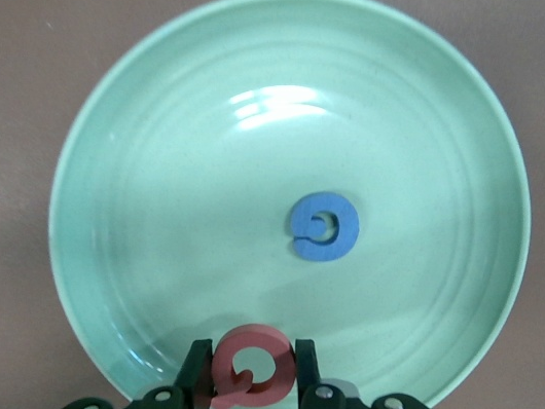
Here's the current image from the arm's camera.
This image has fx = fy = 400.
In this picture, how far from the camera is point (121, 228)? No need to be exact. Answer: 18 centimeters, roughly.
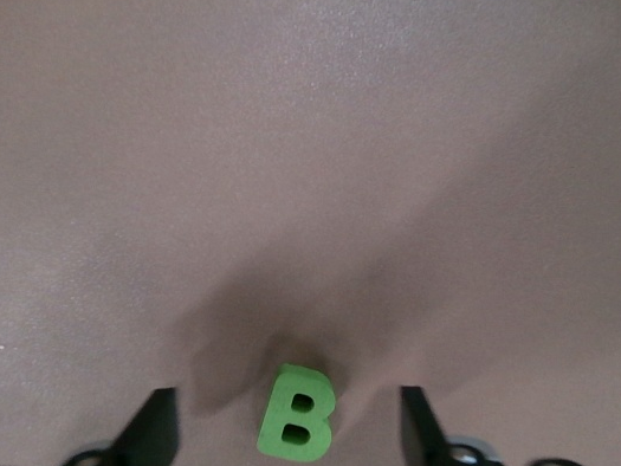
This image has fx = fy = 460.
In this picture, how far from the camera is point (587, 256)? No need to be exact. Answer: 16 centimeters, roughly.
